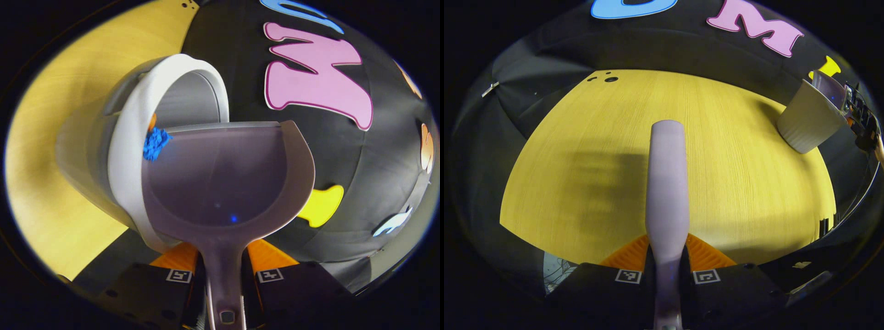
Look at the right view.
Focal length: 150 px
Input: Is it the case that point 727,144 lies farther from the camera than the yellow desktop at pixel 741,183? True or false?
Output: true
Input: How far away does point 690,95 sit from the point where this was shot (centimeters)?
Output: 41.9 cm
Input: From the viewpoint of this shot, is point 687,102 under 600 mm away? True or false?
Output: true
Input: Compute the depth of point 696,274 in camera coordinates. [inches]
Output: 2.4 in
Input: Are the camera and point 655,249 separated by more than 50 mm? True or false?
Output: true
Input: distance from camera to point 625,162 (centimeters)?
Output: 26.8 cm
